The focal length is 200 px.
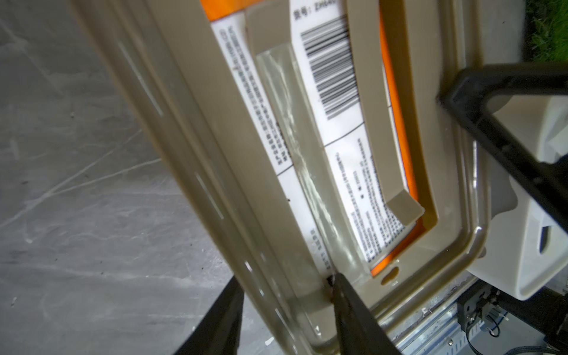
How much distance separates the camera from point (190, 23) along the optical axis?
0.198 ft

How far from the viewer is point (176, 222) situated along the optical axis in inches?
5.87

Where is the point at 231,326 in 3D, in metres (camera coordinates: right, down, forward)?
(-0.021, 0.057, 0.079)

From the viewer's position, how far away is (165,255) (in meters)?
0.151

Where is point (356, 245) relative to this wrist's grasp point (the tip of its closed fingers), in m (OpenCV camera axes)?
(0.038, -0.014, 0.011)

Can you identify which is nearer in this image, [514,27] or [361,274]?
[361,274]

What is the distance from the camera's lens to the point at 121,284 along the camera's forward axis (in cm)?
14.4

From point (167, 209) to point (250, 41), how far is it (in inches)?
5.03

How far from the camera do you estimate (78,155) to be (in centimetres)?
12.2

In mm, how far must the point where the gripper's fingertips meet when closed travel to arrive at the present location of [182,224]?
97

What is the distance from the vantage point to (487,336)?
0.342 m

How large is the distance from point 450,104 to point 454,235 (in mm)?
80

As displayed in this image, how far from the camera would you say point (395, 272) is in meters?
0.115

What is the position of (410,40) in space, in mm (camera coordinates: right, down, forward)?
(55, -55, 87)

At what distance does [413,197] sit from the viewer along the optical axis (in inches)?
4.43

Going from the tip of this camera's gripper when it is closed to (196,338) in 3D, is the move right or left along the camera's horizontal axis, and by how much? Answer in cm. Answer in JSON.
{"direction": "left", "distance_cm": 2.7}

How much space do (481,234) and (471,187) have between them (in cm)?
3.8

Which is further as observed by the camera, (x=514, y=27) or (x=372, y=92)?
(x=514, y=27)

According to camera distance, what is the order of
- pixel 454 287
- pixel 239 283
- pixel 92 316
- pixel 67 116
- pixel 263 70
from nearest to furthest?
pixel 263 70 < pixel 239 283 < pixel 67 116 < pixel 92 316 < pixel 454 287

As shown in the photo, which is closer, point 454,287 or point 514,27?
point 514,27

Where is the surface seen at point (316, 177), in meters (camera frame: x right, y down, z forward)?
(0.014, 0.002, 0.088)

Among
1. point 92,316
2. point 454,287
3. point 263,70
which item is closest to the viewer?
point 263,70

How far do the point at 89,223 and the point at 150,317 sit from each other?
0.083 meters

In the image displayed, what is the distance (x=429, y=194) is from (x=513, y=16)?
0.961ft

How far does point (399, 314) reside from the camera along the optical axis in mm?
121

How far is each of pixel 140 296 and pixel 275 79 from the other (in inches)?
7.03

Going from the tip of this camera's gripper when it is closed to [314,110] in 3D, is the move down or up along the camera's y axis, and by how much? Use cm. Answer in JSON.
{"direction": "up", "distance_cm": 7.5}
